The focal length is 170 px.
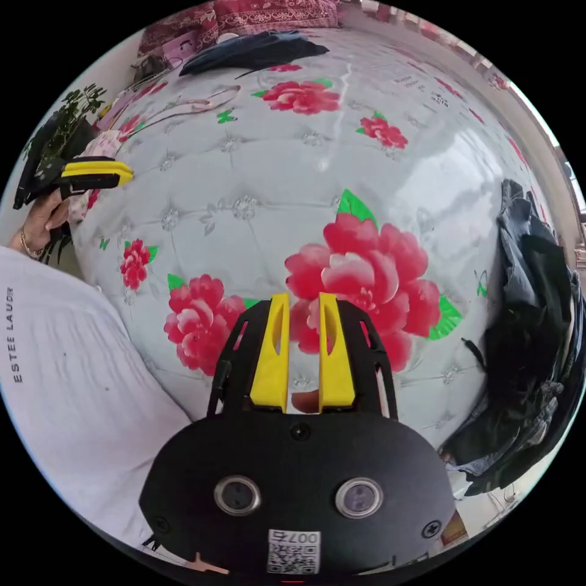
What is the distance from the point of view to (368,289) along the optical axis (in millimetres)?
187

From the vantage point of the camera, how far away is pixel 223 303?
7.62 inches

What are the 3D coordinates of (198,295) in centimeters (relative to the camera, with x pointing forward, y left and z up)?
(19.5, 12.0, 0.7)

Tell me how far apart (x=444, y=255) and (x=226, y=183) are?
313 millimetres

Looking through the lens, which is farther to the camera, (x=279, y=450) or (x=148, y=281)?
(x=148, y=281)

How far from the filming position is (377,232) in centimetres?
18.3

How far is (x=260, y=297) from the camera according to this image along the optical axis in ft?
0.629

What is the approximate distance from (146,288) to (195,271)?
0.097m

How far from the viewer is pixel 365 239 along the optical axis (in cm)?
18.4

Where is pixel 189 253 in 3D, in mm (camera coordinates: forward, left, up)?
(193, 136, 61)

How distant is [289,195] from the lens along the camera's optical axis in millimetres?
185

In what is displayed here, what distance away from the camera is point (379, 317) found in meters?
0.187

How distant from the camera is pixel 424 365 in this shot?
18.8cm

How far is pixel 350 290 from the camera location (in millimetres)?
187

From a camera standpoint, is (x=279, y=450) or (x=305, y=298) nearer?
(x=279, y=450)

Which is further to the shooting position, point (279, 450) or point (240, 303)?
point (240, 303)

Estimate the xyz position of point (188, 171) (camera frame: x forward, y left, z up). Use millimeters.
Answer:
(187, 162, 198)

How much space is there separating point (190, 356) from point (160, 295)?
0.309ft

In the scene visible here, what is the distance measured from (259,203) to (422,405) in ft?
1.198

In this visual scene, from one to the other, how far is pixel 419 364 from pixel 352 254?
0.173 meters

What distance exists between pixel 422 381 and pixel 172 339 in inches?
14.04
